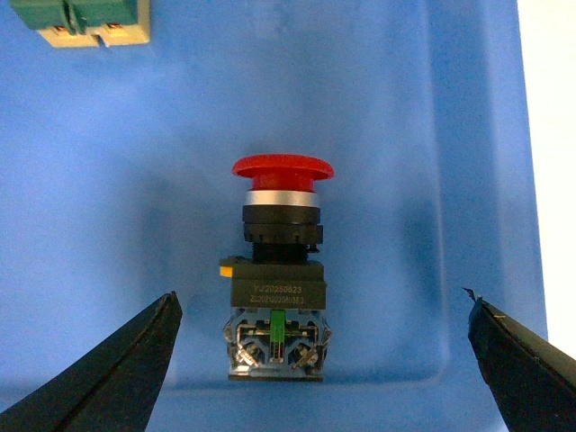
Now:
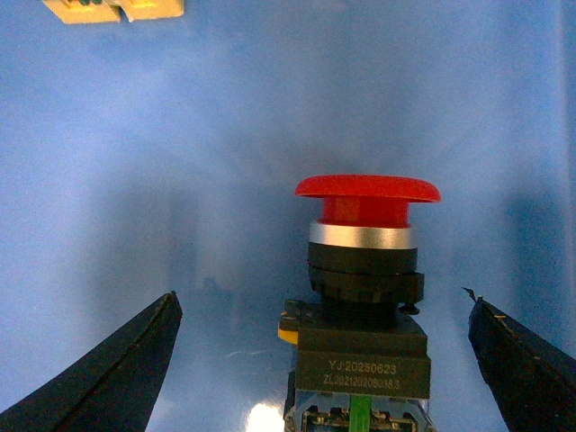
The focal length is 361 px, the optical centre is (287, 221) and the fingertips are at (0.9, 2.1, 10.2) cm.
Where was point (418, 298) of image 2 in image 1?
[319, 241]
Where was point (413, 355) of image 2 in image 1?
[314, 279]
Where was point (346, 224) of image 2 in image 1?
[267, 189]
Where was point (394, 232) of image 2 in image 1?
[302, 194]
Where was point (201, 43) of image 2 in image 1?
[163, 64]
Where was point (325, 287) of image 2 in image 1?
[252, 236]
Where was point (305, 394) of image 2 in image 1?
[238, 311]
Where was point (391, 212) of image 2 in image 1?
[299, 181]
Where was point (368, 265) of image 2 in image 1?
[282, 216]
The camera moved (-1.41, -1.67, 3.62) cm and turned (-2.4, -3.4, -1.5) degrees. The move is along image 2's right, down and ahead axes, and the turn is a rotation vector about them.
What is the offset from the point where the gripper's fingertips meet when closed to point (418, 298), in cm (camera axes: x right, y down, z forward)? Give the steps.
Match in image 1: (319, 241)
Lens distortion: small
Corrected for the turn = (319, 241) rotated by (2.4, 3.4, 1.5) degrees = (340, 227)
Disparity in x = 340 - 418 = -78 px
Pixels from centre = 340 - 287 = 53 px
Depth = (focal length * move right - pixels from centre * move ahead) / disparity = (361 * (-1.41) - 53 * 3.62) / (-78) = (-509.01 - 191.86) / (-78) = -700.87 / (-78) = 9.0 cm
Right of the camera = (x - centre x) * depth / focal length = (418 - 287) * 9.0 / 361 = 3.3 cm
Down from the camera = (y - centre y) * depth / focal length = (298 - 221) * 9.0 / 361 = 1.9 cm
From the fingertips = (right, down, depth) - fingertips = (3.3, 1.9, 9.0) - (0.9, 2.1, 10.2) = (2.4, -0.2, -1.2) cm
If I closed now, would that point be between the fingertips? maybe
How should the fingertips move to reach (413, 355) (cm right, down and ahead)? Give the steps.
Match in image 1: (314, 279)
Lens distortion: small
Corrected for the turn = (314, 279) rotated by (2.4, 3.4, 1.5) degrees = (334, 265)
Disparity in y = 265 - 355 = -90 px
Pixels from centre = 265 - 221 = 44 px
Depth = (focal length * move down - pixels from centre * move ahead) / disparity = (361 * (-1.67) - 44 * 3.62) / (-90) = (-602.87 - 159.28) / (-90) = -762.15 / (-90) = 8.5 cm
Right of the camera = (x - centre x) * depth / focal length = (413 - 287) * 8.5 / 361 = 3.0 cm
Down from the camera = (y - centre y) * depth / focal length = (355 - 221) * 8.5 / 361 = 3.2 cm
From the fingertips = (right, down, depth) - fingertips = (3.0, 3.2, 8.5) - (0.9, 2.1, 10.2) = (2.1, 1.1, -1.7) cm
If I closed now, would that point be between the fingertips? maybe
